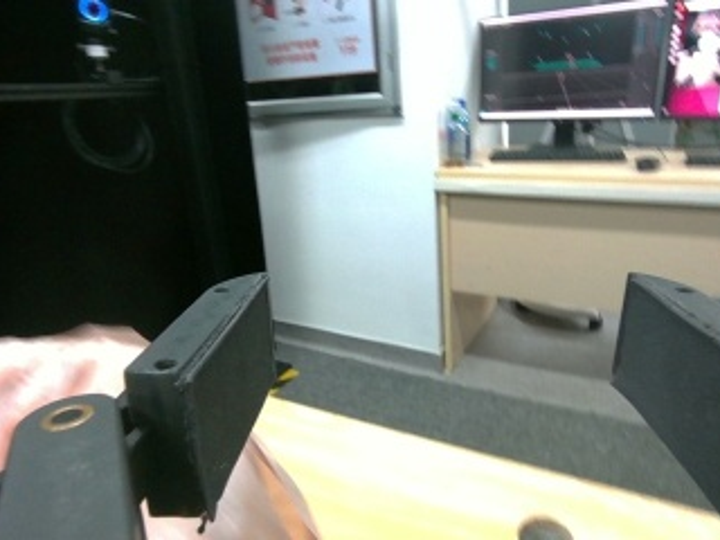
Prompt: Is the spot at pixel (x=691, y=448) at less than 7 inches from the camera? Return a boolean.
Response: True

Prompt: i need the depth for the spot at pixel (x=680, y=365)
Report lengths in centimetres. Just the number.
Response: 7.7

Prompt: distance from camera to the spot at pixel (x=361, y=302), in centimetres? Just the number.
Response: 185.1

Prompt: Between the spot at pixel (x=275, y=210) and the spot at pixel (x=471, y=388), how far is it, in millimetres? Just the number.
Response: 973

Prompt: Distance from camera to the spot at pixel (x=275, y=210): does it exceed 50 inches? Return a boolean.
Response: True

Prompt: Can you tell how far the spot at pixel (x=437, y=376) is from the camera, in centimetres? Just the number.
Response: 174.7

